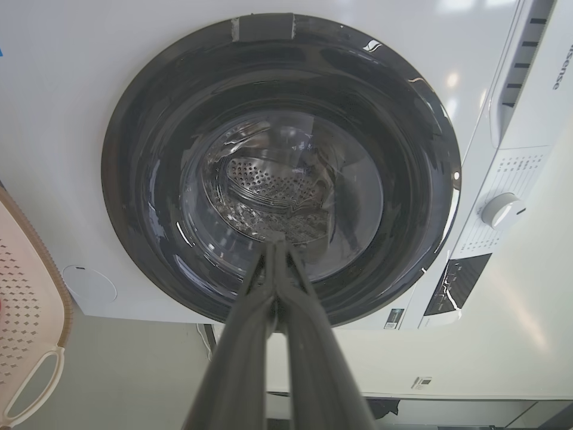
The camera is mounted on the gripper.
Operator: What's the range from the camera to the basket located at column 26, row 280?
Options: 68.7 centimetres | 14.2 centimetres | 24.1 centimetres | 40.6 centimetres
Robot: 40.6 centimetres
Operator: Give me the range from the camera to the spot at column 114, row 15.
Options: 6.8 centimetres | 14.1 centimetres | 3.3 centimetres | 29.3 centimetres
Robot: 29.3 centimetres
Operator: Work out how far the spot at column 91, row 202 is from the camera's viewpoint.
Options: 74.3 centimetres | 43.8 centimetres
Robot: 43.8 centimetres
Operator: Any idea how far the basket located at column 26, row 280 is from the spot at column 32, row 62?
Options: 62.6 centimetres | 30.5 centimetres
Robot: 30.5 centimetres
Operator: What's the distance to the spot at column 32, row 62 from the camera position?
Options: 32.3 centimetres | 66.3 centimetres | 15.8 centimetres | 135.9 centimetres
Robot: 32.3 centimetres
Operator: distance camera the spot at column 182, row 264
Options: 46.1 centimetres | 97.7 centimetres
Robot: 46.1 centimetres
